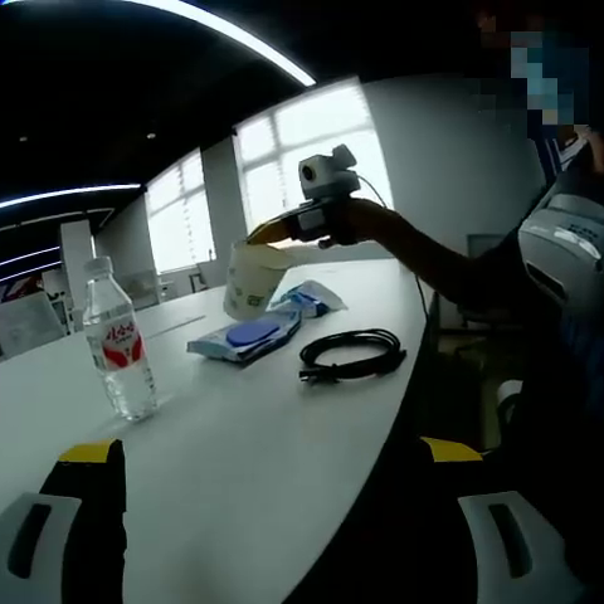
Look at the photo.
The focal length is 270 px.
Question: Edge to edge, how wide is the paper cup, in mm?
Answer: Best guess: 59mm.

Question: What's the biggest dimension of the paper cup, in mm?
Answer: It's 86mm long.

